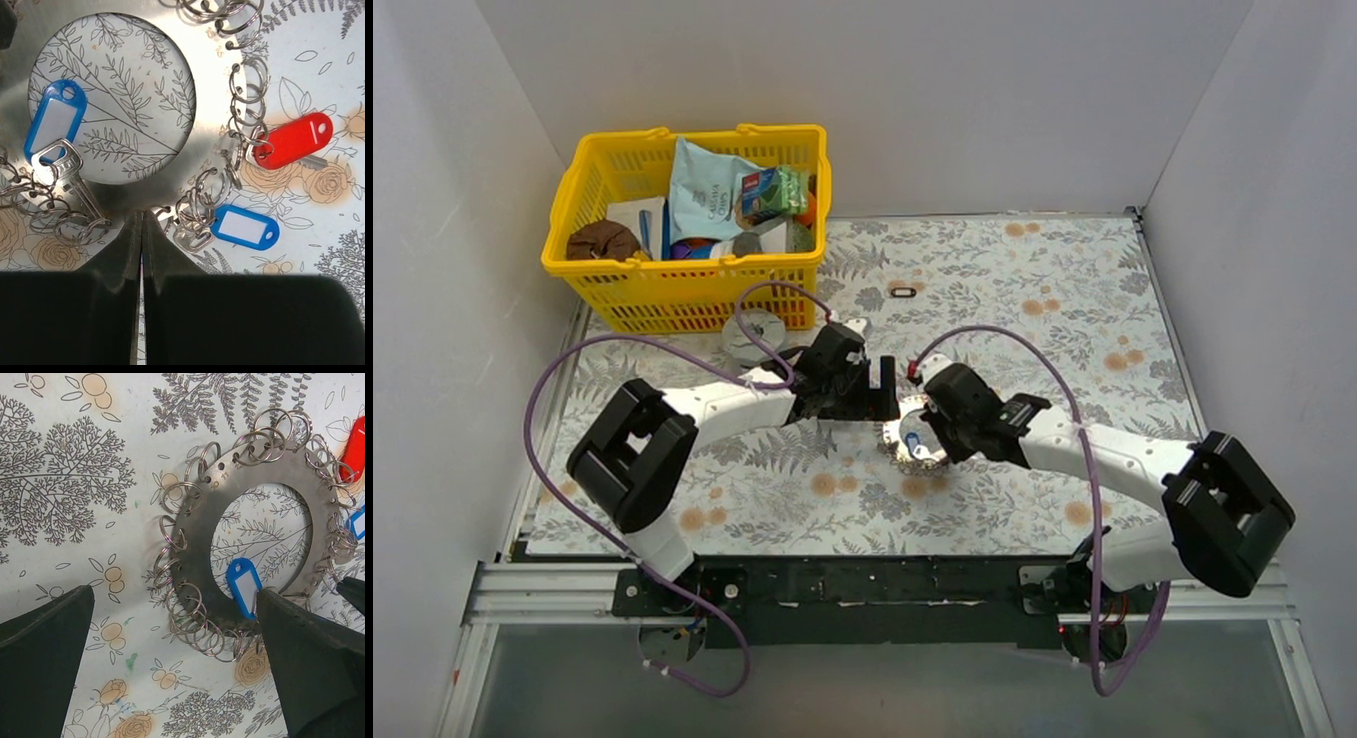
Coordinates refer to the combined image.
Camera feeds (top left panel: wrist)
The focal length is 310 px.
the red tag at (291, 140) real width = 21 millimetres
the red tag at (291, 140) longest visible dimension = 49 millimetres
the blue-tagged key at (54, 129) distance to camera = 164 millimetres
the red tag at (291, 140) distance to camera = 175 millimetres
